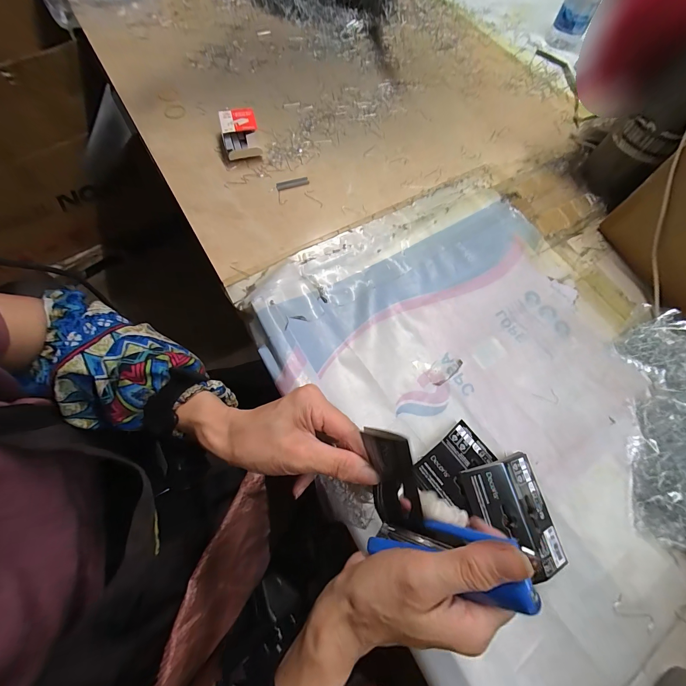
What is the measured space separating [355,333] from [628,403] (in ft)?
1.07

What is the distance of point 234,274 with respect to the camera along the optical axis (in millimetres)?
397

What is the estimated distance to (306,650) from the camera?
7.53 inches

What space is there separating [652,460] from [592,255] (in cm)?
27.5

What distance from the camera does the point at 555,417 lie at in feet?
1.15

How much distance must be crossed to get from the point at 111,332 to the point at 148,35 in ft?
2.17

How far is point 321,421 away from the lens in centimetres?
22.9

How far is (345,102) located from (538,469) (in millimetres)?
622

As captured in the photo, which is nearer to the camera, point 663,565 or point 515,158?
point 663,565

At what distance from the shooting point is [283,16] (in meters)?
0.65

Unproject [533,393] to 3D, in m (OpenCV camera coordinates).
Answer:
(0.220, 0.058, 0.361)

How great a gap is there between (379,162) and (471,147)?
161 millimetres

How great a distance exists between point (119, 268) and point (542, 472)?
1286 mm

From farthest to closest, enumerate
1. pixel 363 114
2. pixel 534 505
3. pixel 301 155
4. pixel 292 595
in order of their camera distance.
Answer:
pixel 363 114, pixel 301 155, pixel 534 505, pixel 292 595

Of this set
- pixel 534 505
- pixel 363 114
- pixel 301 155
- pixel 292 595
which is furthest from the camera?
pixel 363 114

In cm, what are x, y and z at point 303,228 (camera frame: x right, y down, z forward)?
(-5.5, -15.9, 43.3)

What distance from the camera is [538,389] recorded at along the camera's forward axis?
36.3 cm

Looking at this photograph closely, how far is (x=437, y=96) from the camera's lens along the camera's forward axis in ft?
1.84

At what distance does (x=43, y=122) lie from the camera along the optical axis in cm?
66.3

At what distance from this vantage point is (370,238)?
0.43 metres

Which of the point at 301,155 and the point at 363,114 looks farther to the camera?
the point at 363,114

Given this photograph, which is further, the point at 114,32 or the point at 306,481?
the point at 114,32

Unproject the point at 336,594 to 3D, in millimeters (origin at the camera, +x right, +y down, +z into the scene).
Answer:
(-4, 155, 193)
